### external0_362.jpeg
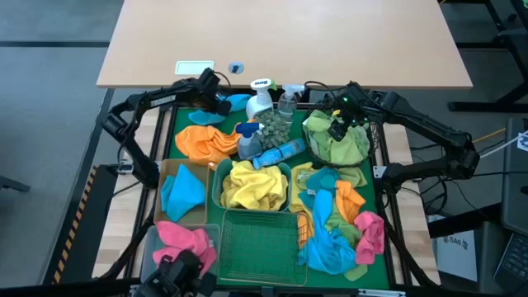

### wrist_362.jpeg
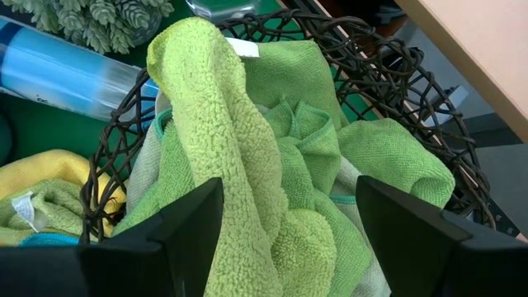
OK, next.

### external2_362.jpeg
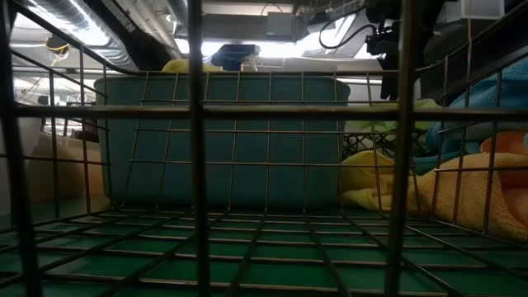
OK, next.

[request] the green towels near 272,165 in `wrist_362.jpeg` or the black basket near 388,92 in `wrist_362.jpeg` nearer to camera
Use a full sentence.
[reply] Between the green towels near 272,165 in `wrist_362.jpeg` and the black basket near 388,92 in `wrist_362.jpeg`, the one closer to the camera is the green towels.
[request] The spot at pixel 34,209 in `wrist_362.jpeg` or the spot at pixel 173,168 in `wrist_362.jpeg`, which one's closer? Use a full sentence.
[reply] Looking at the spot at pixel 173,168 in `wrist_362.jpeg` and the spot at pixel 34,209 in `wrist_362.jpeg`, the camera sits closer to the spot at pixel 173,168 in `wrist_362.jpeg`.
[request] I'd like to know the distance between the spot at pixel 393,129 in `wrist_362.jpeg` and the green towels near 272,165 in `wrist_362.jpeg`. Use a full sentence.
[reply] The distance of the spot at pixel 393,129 in `wrist_362.jpeg` from the green towels near 272,165 in `wrist_362.jpeg` is about 6.2 inches.
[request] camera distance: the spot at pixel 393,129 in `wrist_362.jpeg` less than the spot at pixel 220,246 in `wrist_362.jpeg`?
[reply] no
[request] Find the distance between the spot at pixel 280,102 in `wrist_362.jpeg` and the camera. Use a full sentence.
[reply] The distance between the lens and the spot at pixel 280,102 in `wrist_362.jpeg` is 9.5 inches.
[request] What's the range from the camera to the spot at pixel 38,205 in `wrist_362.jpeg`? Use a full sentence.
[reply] The spot at pixel 38,205 in `wrist_362.jpeg` has a depth from the camera of 9.1 inches.
